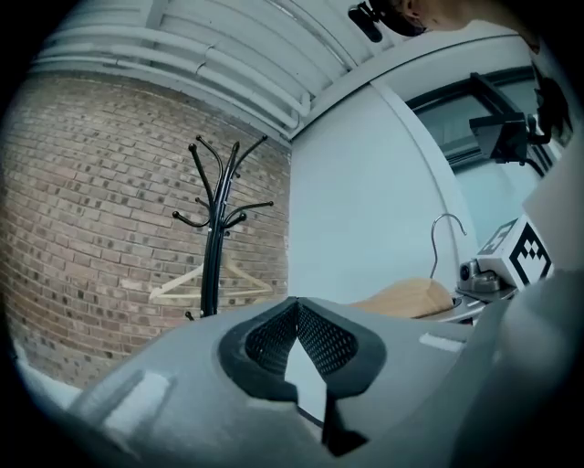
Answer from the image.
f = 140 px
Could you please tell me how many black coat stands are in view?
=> There is one black coat stand.
The point at (303, 229) is how far from the camera, in centimeters? Format: JSON
=> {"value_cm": 102.1}
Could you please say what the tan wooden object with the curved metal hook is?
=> It is a wooden clothes hanger.
Say the depth of the rack at (214, 240). (in centimeters) Format: JSON
=> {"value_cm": 37.6}
Depth reading at the point at (213, 232), in centimeters? Format: JSON
=> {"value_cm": 37.5}
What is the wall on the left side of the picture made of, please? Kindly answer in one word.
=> Brick
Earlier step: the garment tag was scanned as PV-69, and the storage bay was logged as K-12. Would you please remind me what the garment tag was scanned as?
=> It was PV-69.
